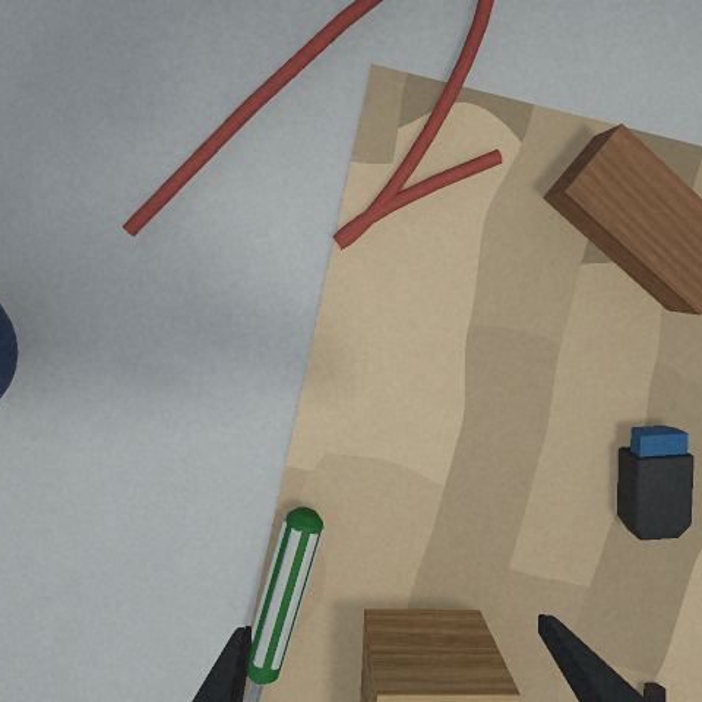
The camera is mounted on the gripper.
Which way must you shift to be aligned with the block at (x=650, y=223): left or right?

Right

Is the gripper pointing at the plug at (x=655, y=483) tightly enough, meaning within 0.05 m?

No

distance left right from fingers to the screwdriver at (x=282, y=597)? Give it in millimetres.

Left 29 mm

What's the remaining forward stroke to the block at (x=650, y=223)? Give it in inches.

Approx. 4.1 in

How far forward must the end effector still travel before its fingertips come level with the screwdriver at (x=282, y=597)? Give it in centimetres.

Approx. 10.6 cm

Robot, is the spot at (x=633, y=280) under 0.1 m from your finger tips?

No

